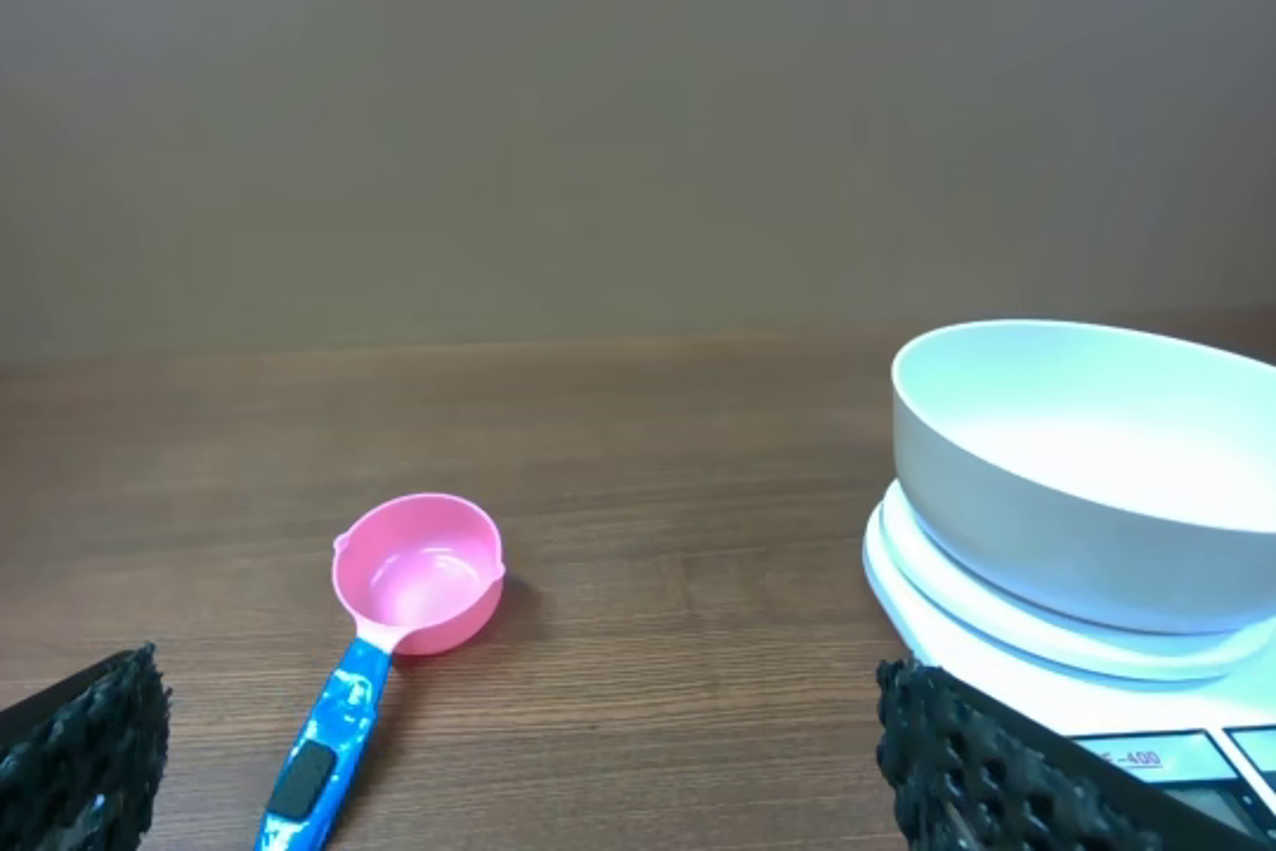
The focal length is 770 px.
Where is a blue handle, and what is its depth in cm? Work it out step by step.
Pixel: (320, 764)
Endpoints: (299, 740), (355, 765)
Size in the image = sqrt((355 - 299)^2 + (765 - 740)^2) = 61 px
True size ≈ 2.2 cm
Depth = focal length * true size / size in the image = 770 * 2.2 / 61 = 27.8 cm
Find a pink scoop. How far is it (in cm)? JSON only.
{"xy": [421, 568], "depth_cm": 35.9}
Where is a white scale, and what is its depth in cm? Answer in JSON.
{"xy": [1177, 700], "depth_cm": 26.9}
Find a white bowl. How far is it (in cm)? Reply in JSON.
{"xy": [1097, 438], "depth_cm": 35.9}
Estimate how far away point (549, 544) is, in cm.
39.5
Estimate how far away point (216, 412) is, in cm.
53.2
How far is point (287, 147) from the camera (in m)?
0.548
